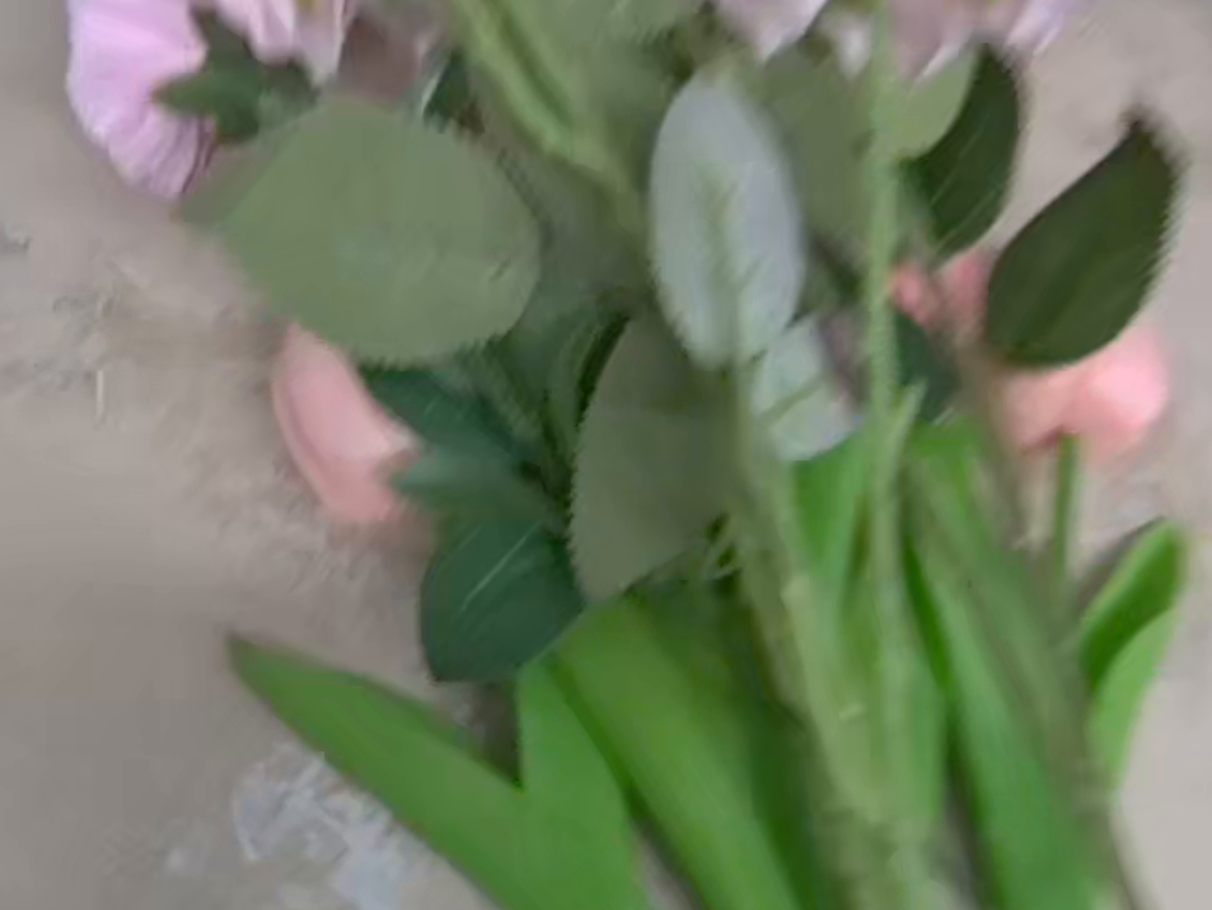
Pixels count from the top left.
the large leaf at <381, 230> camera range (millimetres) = 228
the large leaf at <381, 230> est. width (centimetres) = 4
